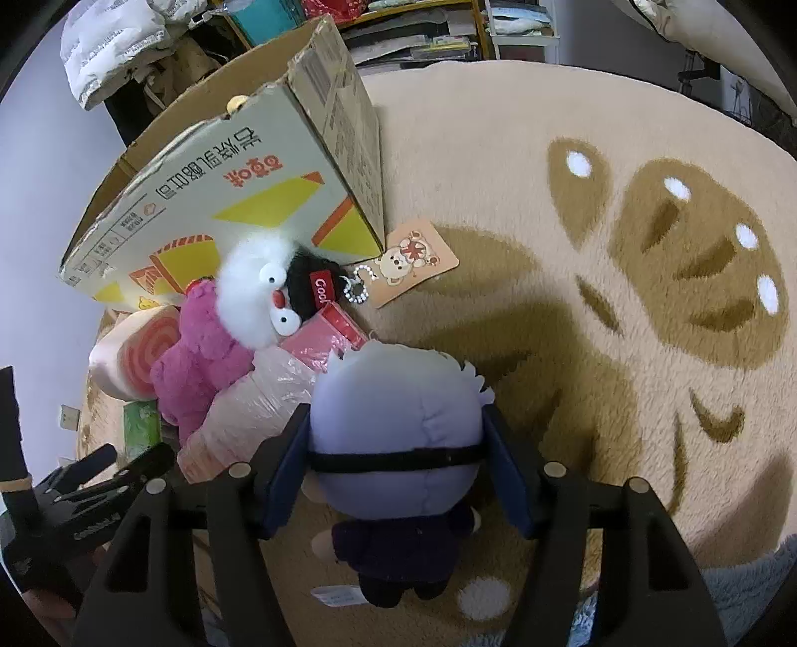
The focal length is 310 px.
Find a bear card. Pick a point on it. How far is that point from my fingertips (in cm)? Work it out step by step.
Where the fingertips would meet: pixel (400, 414), depth ~ 12.9 cm
Bear card: pixel (416, 255), depth ~ 16.3 cm
Forward = object depth - fingertip depth = 16.3 - 12.9 = 3.4 cm
Right of the fingertips ~ 0.9 cm
Down from the fingertips ~ -7.7 cm
Distance = sqrt(forward**2 + right**2 + down**2) = sqrt(3.4**2 + 0.9**2 + (-7.7)**2) = 8.5 cm
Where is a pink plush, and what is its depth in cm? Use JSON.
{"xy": [205, 360], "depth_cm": 14.8}
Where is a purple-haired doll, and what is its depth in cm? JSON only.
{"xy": [386, 403], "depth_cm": 9.6}
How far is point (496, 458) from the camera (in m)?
0.088
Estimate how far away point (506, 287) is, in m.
0.143
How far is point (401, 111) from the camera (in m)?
0.225
